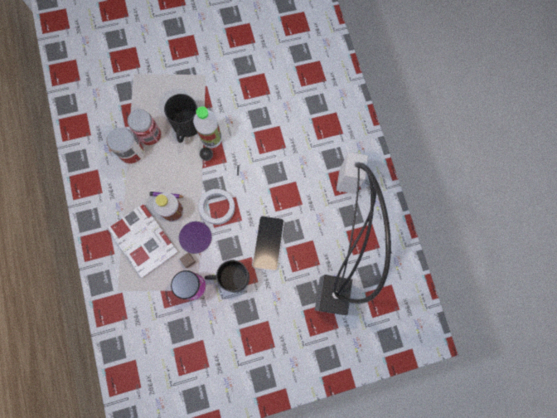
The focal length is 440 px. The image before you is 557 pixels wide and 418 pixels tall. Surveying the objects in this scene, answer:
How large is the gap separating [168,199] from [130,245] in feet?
0.641

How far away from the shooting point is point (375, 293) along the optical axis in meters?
0.899

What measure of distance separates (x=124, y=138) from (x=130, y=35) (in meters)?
0.410

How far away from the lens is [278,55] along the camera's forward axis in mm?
1397

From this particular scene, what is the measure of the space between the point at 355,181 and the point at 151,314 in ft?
2.206

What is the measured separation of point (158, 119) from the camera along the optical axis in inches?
52.82

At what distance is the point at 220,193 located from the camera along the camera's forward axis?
127.1cm

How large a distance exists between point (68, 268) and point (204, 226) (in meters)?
0.622

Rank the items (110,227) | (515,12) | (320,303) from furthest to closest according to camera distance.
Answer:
(515,12), (110,227), (320,303)

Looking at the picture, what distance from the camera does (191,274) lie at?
1133 mm

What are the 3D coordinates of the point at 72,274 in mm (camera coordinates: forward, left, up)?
(1584, 730, -235)

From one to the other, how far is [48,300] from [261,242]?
0.689m

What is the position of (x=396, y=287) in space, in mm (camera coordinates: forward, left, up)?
(1243, -342, -227)

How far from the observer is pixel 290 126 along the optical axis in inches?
52.94

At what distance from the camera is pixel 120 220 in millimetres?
1256

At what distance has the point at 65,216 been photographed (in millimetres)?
1654

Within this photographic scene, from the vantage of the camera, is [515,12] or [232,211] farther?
[515,12]

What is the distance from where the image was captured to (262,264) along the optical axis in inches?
48.95

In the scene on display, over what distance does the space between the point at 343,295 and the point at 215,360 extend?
0.397m

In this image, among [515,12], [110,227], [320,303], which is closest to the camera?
[320,303]

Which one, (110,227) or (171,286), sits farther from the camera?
(110,227)

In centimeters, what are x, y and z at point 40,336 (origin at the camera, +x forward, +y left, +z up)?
(126.8, 67.4, -36.1)
